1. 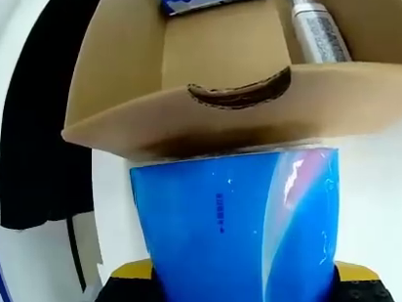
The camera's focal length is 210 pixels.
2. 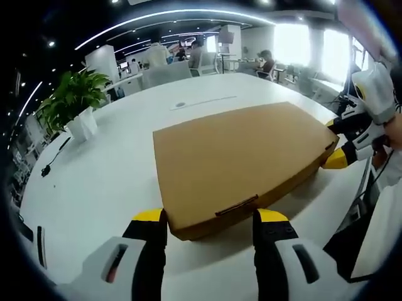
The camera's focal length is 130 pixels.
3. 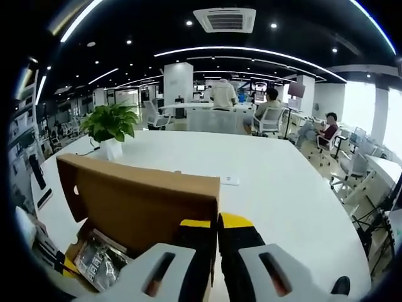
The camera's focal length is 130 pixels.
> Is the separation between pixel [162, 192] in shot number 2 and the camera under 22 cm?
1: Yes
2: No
1: Yes
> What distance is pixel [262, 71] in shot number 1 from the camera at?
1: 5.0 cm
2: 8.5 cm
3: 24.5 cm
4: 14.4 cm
4: 14.4 cm
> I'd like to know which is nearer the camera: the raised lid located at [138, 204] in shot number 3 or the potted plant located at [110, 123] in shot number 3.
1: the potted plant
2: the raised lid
2: the raised lid
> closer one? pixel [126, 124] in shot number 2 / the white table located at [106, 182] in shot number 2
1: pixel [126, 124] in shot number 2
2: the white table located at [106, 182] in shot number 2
2: the white table located at [106, 182] in shot number 2
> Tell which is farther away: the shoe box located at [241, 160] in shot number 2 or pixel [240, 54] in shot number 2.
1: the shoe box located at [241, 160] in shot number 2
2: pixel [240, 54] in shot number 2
2: pixel [240, 54] in shot number 2
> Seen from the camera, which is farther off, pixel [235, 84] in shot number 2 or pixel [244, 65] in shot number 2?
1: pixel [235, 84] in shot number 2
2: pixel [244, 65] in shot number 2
2: pixel [244, 65] in shot number 2
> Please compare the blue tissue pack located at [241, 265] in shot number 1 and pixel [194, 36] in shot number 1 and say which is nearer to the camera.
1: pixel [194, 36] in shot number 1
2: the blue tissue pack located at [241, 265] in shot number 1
2: the blue tissue pack located at [241, 265] in shot number 1
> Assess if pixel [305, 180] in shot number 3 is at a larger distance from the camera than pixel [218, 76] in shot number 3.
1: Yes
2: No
2: No
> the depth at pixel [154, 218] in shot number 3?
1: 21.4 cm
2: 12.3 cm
2: 12.3 cm
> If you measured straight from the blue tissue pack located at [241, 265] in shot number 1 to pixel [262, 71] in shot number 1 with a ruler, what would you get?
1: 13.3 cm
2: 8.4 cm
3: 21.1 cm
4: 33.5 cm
1: 13.3 cm
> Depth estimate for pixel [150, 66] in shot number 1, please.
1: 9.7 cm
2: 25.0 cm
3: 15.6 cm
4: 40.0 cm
3: 15.6 cm
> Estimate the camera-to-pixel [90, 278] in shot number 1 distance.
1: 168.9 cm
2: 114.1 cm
2: 114.1 cm
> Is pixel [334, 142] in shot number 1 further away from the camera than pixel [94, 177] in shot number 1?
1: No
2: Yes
1: No
